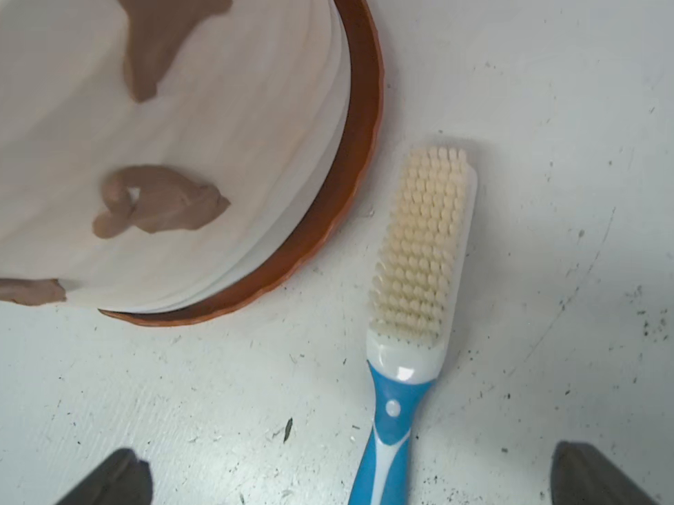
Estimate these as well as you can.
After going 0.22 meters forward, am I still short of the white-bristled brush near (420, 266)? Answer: No
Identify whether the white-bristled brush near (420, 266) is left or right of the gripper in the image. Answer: To line up with the white-bristled brush near (420, 266), the gripper must shift right.
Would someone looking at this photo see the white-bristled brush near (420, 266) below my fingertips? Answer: No.
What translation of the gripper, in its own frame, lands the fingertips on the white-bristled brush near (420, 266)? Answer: The TCP reaches the white-bristled brush near (420, 266) after a tool-frame translation of 0.040 meters right, 0.023 meters down and 0.096 meters forward.
